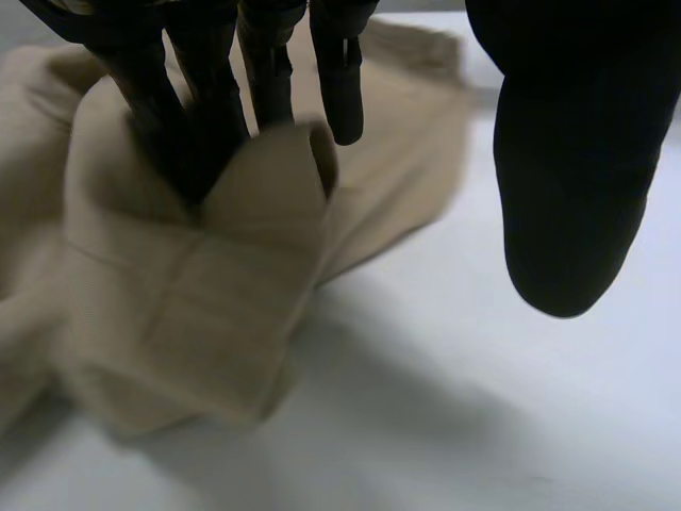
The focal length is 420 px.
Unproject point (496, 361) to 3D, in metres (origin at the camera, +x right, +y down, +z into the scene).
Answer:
(0.120, 0.079, 0.322)

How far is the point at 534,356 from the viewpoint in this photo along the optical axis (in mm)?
321

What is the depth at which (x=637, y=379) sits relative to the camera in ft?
0.993

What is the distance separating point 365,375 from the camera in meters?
0.325

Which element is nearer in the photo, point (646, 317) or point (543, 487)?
point (543, 487)

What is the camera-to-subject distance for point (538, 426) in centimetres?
29.4

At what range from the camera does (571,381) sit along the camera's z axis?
308 mm

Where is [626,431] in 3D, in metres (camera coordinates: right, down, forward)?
(0.196, 0.119, 0.285)

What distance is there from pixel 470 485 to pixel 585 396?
0.354ft

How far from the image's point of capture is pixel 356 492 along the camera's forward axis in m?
0.280

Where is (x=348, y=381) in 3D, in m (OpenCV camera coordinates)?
(0.005, 0.095, 0.323)

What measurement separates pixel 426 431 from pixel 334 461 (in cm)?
6.8

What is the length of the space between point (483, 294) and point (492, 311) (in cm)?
1.6

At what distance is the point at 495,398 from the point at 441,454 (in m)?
0.058

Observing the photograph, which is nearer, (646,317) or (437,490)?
(437,490)

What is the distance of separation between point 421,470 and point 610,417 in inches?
5.44

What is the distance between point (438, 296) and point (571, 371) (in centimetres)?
11.3

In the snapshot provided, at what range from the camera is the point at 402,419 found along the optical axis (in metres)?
0.305

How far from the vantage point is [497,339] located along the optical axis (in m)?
0.331

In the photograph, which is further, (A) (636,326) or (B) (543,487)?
(A) (636,326)

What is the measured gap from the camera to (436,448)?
0.292 meters
